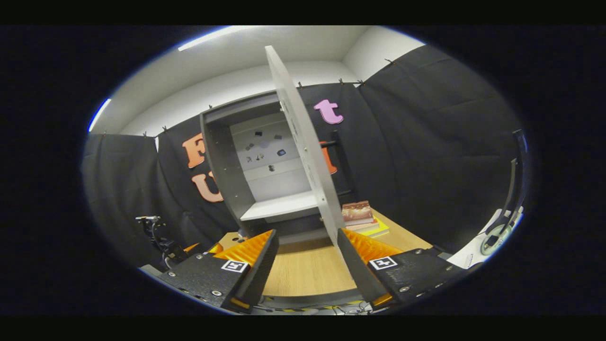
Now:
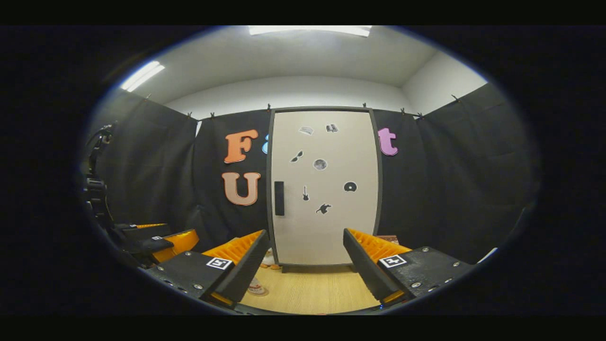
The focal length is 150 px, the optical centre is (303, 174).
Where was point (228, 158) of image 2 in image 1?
[191, 163]
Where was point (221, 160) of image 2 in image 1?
[186, 166]
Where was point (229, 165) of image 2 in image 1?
[194, 169]
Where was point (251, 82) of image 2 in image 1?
[196, 83]
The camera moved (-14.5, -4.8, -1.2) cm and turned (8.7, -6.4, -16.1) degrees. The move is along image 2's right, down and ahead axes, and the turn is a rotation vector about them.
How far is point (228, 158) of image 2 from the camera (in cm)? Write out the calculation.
In image 1: (191, 163)
Lens distortion: too large to triangulate
Depth by eye ≈ 92.9 cm
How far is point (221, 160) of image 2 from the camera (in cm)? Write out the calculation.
In image 1: (186, 166)
Lens distortion: too large to triangulate
Depth by eye ≈ 93.1 cm
